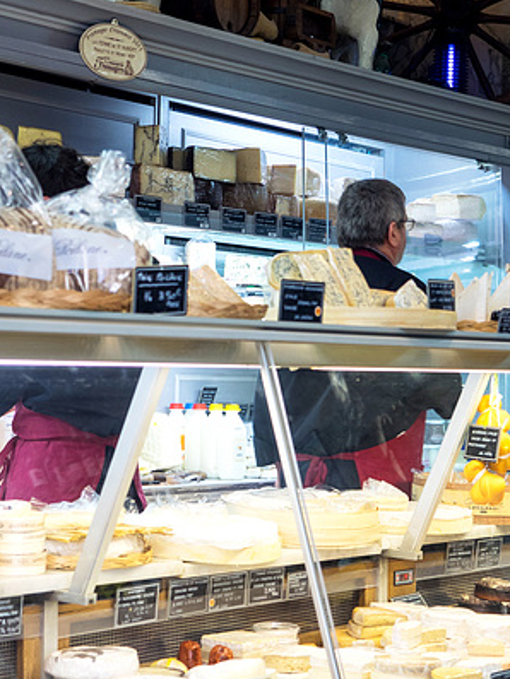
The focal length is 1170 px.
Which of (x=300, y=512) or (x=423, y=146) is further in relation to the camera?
(x=423, y=146)

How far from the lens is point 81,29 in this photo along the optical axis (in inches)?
151

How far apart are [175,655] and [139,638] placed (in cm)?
9

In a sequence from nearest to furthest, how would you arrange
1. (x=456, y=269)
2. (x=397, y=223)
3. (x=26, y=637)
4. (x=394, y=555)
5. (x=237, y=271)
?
1. (x=26, y=637)
2. (x=394, y=555)
3. (x=397, y=223)
4. (x=237, y=271)
5. (x=456, y=269)

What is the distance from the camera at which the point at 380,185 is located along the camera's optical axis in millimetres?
3483

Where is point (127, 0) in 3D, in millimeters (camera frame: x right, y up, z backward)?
(-436, 1160, -4004)

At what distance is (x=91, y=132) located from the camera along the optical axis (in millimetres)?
4194

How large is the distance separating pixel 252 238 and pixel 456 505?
1961 mm

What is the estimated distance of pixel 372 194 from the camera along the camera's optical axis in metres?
3.47

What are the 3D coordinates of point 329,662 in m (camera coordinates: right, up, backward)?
(0.12, -0.54, -1.96)

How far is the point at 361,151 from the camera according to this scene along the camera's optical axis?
4.96 meters

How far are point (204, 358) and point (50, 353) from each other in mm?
284

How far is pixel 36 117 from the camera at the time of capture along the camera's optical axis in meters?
4.05

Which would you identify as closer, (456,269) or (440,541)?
(440,541)

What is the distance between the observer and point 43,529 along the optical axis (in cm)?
205

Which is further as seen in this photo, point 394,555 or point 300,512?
point 394,555

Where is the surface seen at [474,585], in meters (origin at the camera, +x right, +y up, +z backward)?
(0.49, -0.55, -2.64)

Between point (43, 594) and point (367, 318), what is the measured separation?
76 cm

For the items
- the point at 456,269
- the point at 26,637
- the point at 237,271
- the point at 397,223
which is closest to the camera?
the point at 26,637

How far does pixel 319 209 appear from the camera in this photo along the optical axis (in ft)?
15.0

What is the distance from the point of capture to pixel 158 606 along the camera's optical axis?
2.16 metres

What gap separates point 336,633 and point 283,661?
0.13 meters

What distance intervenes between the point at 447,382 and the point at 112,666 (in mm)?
935
